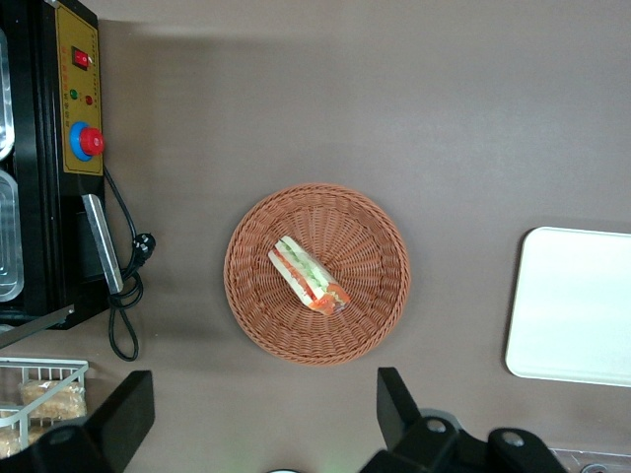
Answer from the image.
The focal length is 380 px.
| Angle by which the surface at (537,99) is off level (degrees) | 0° |
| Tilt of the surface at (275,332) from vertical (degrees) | 35° |
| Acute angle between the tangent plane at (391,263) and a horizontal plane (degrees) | 54° |
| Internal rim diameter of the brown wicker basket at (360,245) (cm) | 27 centimeters |
